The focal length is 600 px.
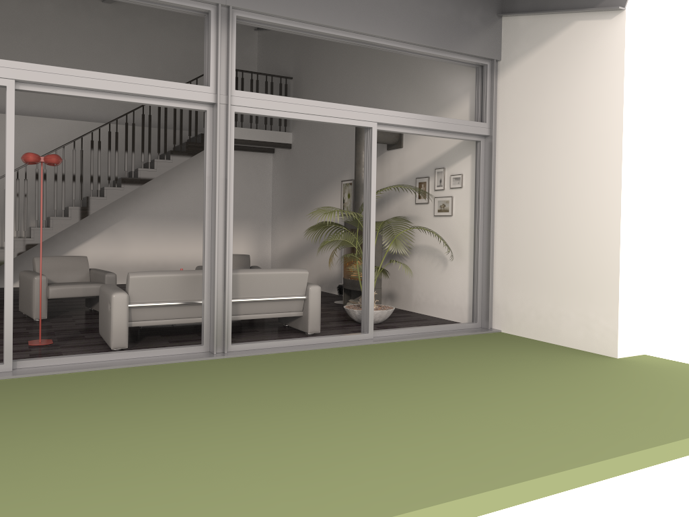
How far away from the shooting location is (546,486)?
9.22 feet

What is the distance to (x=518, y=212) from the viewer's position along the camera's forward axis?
21.4ft

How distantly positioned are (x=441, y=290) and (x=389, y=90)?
3.09 meters

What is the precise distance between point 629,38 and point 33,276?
6753mm

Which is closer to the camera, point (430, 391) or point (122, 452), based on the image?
point (122, 452)

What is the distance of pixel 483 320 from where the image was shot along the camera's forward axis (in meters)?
6.85

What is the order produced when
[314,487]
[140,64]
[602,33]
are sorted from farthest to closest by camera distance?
[140,64]
[602,33]
[314,487]

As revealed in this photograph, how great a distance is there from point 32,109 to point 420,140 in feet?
25.6

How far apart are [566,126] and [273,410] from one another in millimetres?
4098

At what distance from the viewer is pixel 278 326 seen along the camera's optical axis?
22.5ft

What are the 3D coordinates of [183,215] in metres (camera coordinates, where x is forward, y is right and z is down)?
(11.81, -3.19, -0.40)

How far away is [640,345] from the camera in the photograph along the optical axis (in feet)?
18.4

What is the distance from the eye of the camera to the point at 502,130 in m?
6.74

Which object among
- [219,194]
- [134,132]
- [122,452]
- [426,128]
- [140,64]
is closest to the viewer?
[122,452]

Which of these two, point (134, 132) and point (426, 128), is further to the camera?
point (134, 132)

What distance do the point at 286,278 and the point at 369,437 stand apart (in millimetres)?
3014

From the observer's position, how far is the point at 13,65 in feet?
14.7

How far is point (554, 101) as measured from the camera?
6.10 m

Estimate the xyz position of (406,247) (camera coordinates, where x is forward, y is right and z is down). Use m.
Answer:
(8.35, 0.87, 0.17)

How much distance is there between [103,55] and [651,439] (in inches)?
466

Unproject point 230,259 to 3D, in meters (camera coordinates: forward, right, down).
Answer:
(5.33, -1.02, 0.22)

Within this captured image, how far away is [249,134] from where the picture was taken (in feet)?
37.4

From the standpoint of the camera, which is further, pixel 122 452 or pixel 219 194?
pixel 219 194
